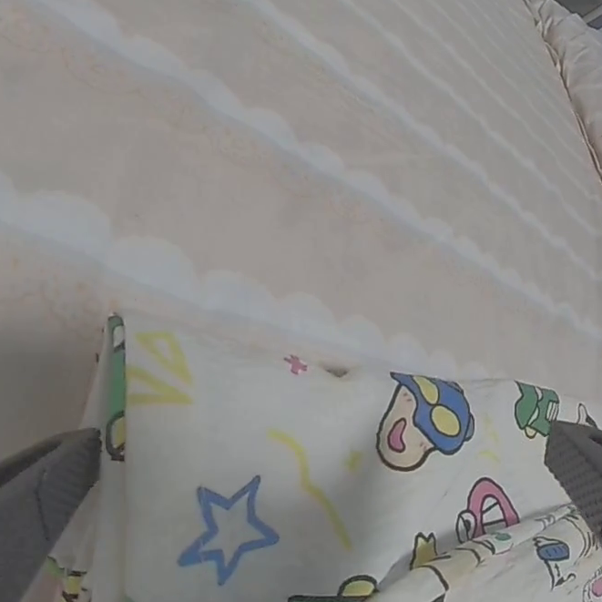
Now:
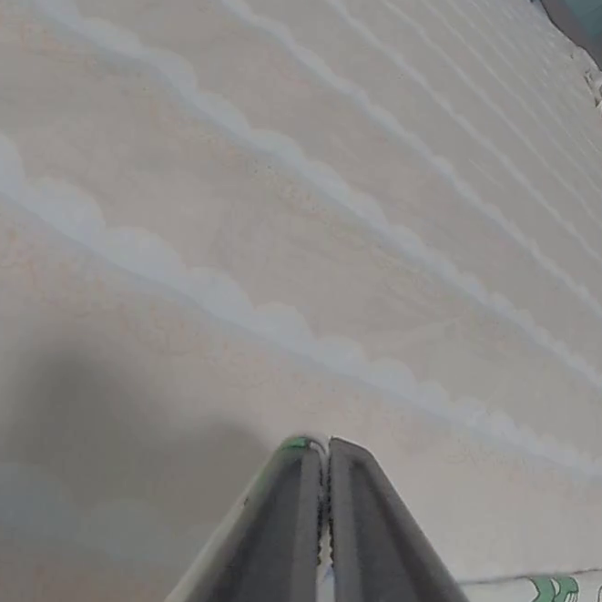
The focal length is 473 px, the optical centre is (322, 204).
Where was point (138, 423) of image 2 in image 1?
[161, 179]
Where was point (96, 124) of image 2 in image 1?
out of view
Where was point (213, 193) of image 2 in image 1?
[204, 23]
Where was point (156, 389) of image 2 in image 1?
[173, 155]
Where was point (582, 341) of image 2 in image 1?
[534, 204]
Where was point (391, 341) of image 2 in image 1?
[363, 157]
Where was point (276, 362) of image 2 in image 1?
[270, 152]
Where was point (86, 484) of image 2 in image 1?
[120, 221]
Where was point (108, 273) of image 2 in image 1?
[127, 66]
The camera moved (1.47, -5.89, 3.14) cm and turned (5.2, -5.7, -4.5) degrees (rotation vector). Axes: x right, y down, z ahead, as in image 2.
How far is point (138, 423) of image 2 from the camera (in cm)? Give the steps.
In image 1: (161, 179)
Lens distortion: too large to triangulate
Estimated depth ≈ 11.9 cm
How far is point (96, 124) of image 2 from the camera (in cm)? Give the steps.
In image 1: out of view, so can't triangulate
Estimated depth ≈ 15.1 cm
